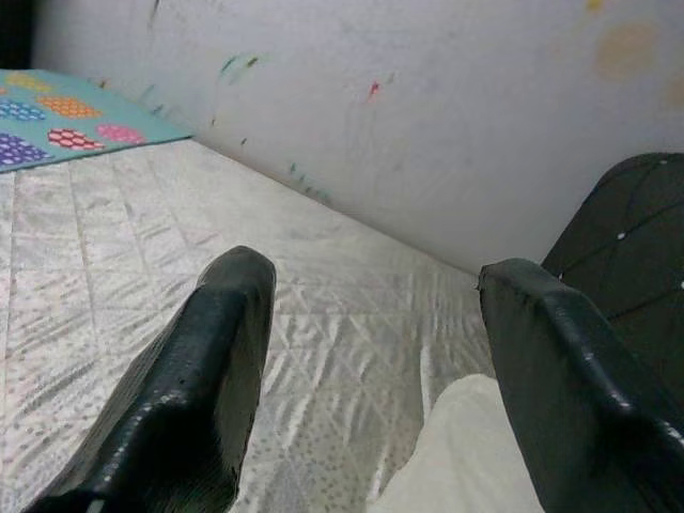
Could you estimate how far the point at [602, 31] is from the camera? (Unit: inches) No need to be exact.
43 inches.

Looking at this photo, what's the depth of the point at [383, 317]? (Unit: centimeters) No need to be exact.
94 centimeters.

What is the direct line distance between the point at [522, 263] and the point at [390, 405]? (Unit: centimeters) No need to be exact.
67 centimeters.

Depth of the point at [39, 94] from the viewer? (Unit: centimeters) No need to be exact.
119 centimeters.

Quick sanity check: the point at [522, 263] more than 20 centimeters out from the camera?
No.

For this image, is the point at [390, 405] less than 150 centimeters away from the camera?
Yes.

